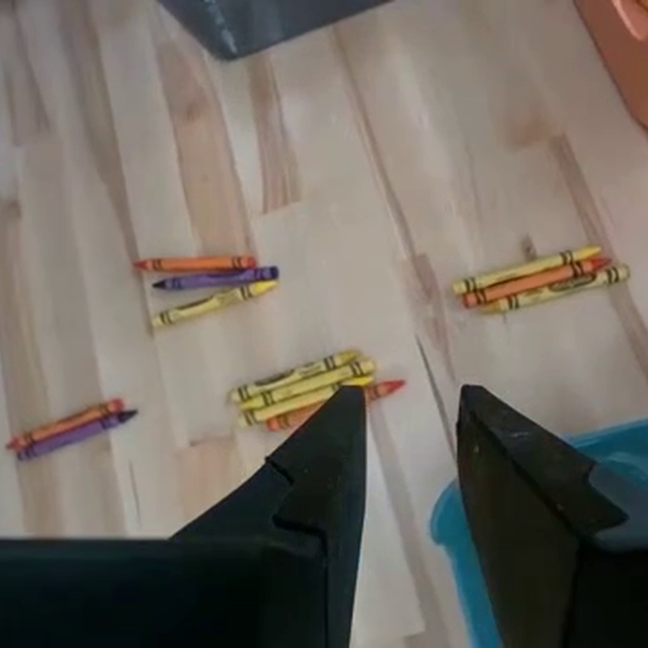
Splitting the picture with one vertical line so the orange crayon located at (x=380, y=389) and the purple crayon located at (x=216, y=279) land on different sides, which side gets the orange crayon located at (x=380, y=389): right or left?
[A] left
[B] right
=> B
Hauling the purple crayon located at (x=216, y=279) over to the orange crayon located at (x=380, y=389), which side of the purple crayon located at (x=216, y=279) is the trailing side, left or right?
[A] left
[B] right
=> A
